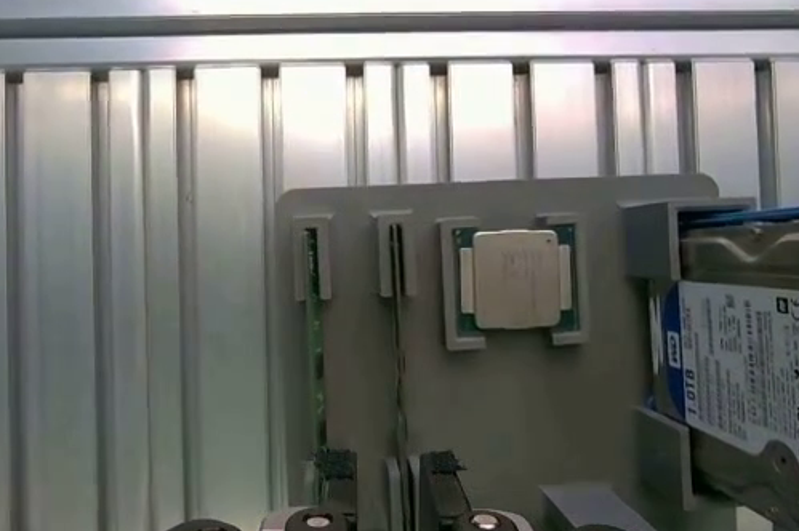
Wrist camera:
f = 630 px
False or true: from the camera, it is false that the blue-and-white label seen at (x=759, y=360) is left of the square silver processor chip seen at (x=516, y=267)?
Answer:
true
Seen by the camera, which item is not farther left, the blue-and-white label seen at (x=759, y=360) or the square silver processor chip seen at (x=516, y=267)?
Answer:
the blue-and-white label
